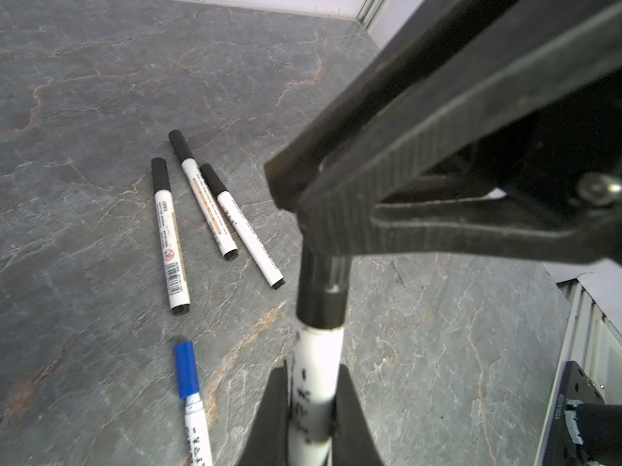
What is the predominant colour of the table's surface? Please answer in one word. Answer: Grey
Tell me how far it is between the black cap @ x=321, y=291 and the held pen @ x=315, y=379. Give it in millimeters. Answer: 22
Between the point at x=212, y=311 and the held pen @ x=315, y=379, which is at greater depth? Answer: point at x=212, y=311
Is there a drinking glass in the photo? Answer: No, there is no drinking glass in the photo.
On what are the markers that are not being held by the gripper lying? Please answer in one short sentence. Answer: The markers are lying on a table with a marble-like pattern.
